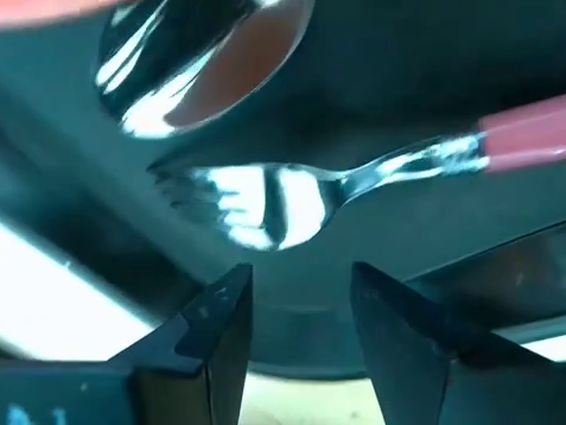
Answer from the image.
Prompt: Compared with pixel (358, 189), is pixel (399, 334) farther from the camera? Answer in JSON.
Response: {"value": false}

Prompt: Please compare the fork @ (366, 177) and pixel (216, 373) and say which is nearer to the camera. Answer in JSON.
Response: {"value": "pixel (216, 373)"}

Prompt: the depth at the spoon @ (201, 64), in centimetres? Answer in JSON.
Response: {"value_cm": 10.6}

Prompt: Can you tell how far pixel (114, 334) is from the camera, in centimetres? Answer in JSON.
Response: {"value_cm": 22.7}

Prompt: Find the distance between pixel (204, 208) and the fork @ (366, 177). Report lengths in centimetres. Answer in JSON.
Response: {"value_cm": 5.9}

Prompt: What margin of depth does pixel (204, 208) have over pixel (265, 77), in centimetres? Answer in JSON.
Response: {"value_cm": 3.4}

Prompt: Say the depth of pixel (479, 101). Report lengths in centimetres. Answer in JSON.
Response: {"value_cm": 9.8}

